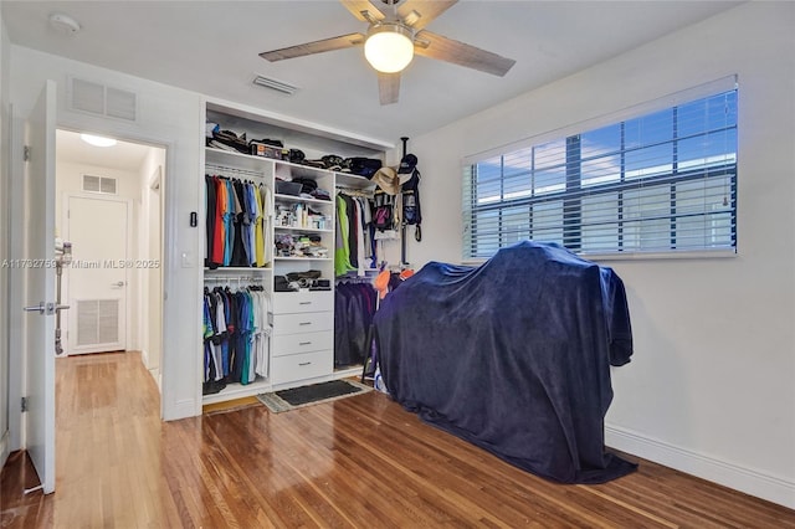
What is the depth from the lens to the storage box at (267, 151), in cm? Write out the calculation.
Opposite edges: (251, 148), (287, 155)
Real span across the line of sight ≈ 33.5 cm
Span in the image = √((287 − 251)² + (155 − 148)²) = 37 px
Focal length ≈ 390 px
Distance from the camera = focal length × real span ÷ span in the image = 390 × 33.5 ÷ 37 = 353.1 cm
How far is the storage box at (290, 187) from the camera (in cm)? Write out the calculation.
Opposite edges: (275, 185), (301, 189)
Real span across the line of sight ≈ 26.7 cm
Span in the image = √((301 − 275)² + (189 − 185)²) = 26 px
Distance from the camera = focal length × real span ÷ span in the image = 390 × 26.7 ÷ 26 = 400.5 cm
